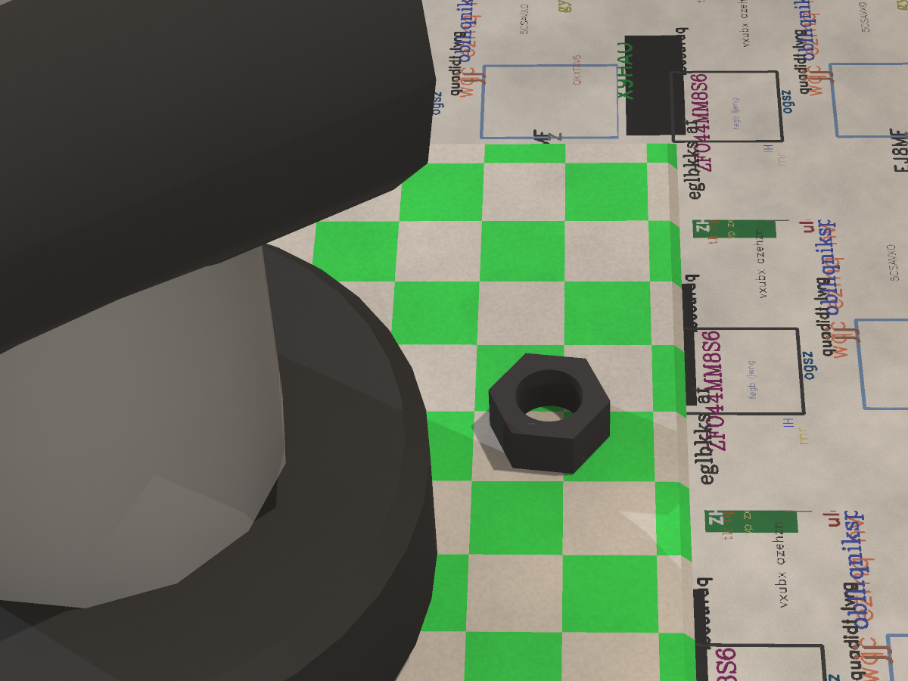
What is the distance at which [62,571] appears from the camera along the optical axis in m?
0.38

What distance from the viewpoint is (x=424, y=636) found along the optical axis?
1.374 ft

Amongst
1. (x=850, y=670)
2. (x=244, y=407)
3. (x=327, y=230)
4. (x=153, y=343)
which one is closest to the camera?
(x=153, y=343)

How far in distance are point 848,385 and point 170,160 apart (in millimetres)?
1011

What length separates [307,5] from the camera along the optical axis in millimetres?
309

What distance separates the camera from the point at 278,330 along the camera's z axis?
42.0 cm

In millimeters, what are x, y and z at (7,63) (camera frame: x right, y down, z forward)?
(-54, -34, 296)

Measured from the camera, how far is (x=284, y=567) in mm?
386

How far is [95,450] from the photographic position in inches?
14.04

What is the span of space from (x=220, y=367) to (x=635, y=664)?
0.10 metres

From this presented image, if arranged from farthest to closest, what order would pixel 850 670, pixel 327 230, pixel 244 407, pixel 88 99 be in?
pixel 850 670 → pixel 327 230 → pixel 244 407 → pixel 88 99

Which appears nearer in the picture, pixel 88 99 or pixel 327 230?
pixel 88 99

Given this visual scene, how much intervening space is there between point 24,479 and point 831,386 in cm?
96.8

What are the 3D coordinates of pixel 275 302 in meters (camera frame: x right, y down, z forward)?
(-0.031, -0.007, 0.425)

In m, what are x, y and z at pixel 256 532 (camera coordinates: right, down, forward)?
(-0.032, 0.031, 0.391)

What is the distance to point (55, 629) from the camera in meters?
0.38

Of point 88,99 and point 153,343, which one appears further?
point 153,343

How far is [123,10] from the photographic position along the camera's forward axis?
0.30 meters

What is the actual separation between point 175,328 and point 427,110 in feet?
0.17

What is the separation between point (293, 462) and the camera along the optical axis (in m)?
0.40

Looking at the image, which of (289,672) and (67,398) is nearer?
(67,398)

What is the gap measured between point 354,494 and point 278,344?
36 millimetres

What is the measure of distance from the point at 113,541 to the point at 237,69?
9.4cm
